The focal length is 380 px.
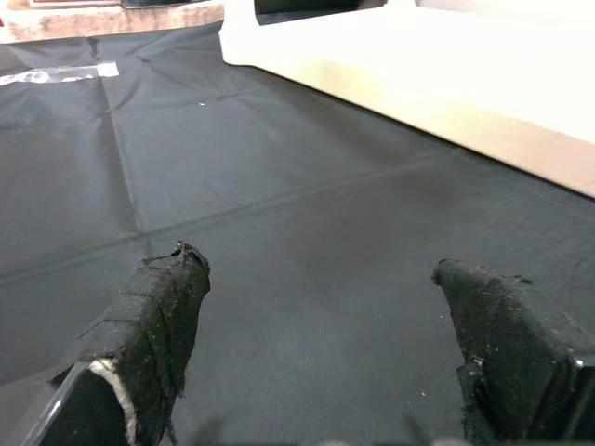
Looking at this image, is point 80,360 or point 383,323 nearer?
point 80,360

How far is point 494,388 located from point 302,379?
0.080 meters

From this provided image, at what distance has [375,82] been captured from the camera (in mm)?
344

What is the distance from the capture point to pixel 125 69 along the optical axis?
456 millimetres

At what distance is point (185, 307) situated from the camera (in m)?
0.085

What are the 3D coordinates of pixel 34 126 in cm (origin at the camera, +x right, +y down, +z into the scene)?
(-22.7, -8.3, 32.3)

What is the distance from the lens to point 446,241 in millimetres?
203

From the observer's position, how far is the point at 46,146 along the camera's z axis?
0.293 metres

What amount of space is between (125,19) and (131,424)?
1.037 metres

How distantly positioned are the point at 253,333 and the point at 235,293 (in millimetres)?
24

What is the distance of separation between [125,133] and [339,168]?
0.181m

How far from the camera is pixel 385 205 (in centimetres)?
23.0

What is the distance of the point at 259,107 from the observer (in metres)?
0.356

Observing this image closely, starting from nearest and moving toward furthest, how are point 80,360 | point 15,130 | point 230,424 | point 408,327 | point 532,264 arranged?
point 80,360 < point 230,424 < point 408,327 < point 532,264 < point 15,130

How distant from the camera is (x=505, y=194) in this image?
23.8 cm

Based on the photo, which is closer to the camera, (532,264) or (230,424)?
(230,424)

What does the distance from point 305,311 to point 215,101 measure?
269 mm

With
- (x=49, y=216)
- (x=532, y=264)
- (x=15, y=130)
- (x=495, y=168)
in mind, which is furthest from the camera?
(x=15, y=130)

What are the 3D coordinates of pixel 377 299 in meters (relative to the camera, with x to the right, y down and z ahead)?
(0.035, 0.034, 0.171)

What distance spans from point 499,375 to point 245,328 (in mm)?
106

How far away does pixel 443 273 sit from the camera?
0.103 metres

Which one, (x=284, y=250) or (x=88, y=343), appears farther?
(x=284, y=250)

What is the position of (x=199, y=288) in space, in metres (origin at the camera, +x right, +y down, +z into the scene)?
(-0.025, 0.016, 0.094)
